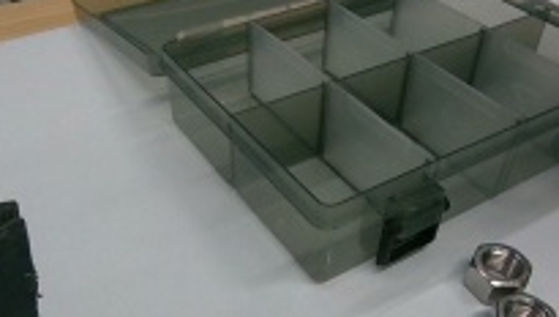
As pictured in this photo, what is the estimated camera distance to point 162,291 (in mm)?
218

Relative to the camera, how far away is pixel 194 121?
10.88 inches

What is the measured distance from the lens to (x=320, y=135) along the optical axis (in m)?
0.272

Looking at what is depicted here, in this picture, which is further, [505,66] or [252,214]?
[505,66]

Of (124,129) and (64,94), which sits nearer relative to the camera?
(124,129)

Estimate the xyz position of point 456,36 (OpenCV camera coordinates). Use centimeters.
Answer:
(9.1, -6.2, 31.6)

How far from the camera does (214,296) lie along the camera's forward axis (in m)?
0.217

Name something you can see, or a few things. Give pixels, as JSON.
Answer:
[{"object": "compartment box", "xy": [388, 113]}]

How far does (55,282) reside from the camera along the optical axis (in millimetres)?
219

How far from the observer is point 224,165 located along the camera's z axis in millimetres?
264

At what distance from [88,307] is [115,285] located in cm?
1.3

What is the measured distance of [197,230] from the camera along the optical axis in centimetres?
24.3

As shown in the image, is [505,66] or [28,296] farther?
[505,66]

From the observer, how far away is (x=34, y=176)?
0.266 metres

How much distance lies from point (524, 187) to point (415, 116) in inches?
2.32

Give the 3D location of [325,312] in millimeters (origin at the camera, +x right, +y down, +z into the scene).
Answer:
(17, 56, 213)

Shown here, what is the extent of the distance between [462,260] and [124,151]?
16.0cm

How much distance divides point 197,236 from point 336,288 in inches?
2.39
